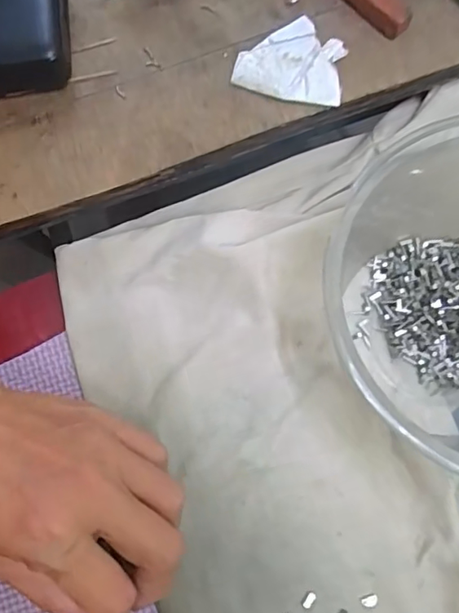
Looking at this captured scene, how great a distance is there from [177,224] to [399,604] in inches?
8.06

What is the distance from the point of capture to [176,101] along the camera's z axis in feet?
0.913

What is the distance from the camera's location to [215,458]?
25.9cm

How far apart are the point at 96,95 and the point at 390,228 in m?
0.167

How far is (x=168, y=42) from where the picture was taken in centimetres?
28.4

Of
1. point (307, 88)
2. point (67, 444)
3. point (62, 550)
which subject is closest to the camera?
point (62, 550)

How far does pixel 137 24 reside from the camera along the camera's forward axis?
287 millimetres

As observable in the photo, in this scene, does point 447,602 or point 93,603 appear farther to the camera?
point 447,602

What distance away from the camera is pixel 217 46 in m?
0.286

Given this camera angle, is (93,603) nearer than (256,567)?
Yes

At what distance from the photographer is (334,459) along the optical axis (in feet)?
0.855

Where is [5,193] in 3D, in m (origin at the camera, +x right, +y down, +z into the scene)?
(-0.115, -0.058, 0.267)

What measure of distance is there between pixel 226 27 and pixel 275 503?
0.242 meters

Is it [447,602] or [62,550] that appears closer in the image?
[62,550]

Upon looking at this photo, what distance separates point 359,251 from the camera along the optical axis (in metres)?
0.291

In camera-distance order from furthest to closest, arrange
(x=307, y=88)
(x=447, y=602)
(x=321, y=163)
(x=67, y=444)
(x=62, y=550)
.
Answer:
(x=321, y=163), (x=307, y=88), (x=447, y=602), (x=67, y=444), (x=62, y=550)

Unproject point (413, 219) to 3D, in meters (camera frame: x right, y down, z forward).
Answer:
(0.093, -0.044, 0.291)

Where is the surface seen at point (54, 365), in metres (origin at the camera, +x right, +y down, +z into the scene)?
(-0.091, 0.031, 0.272)

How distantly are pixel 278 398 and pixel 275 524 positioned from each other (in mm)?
58

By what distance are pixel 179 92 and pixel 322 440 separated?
0.614ft

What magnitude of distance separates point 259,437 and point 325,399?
36 mm

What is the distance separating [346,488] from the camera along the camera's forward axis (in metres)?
0.257

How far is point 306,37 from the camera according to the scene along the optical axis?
277mm
